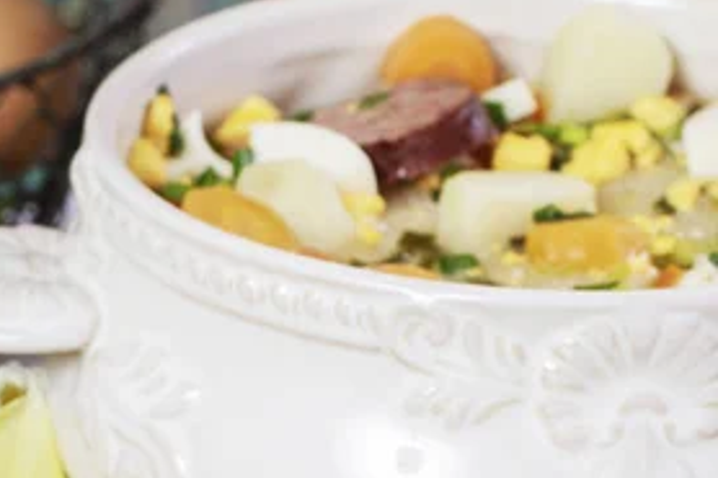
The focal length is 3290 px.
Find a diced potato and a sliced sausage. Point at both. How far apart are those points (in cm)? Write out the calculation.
Diced potato: pixel (504, 205), depth ≈ 73.0 cm
Sliced sausage: pixel (414, 127), depth ≈ 75.8 cm
Gap in the image plane ≈ 2.8 cm
Depth gap = 75.8 - 73.0 = 2.8 cm
Distance = √(gap in the image plane² + depth gap²) = √(2.8² + 2.8²) = 4.0 cm
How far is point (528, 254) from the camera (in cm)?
72.2
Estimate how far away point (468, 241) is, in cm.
73.6
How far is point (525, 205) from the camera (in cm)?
73.1
